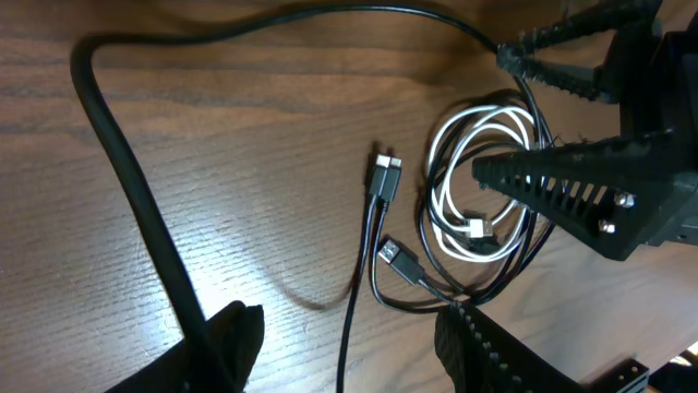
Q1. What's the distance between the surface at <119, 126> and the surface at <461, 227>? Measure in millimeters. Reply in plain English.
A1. It's about 218mm.

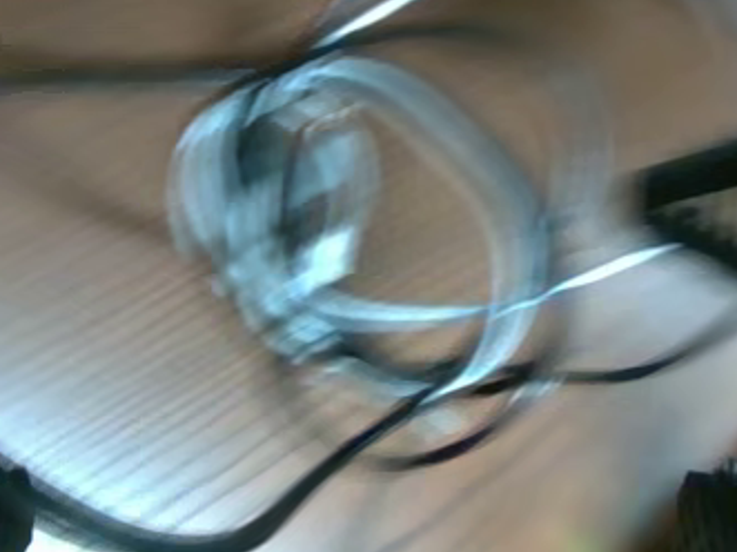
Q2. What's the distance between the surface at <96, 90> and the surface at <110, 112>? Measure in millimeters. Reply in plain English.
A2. It's about 7mm.

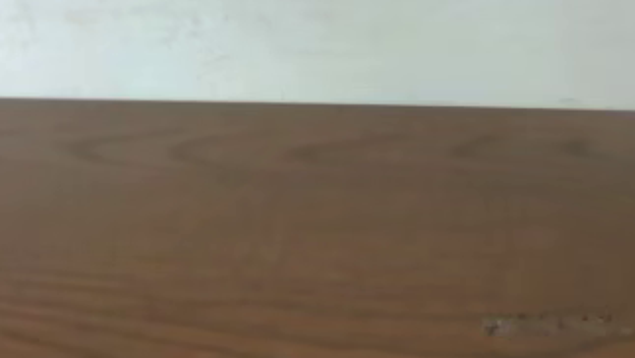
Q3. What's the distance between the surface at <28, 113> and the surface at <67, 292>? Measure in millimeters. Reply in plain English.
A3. It's about 315mm.

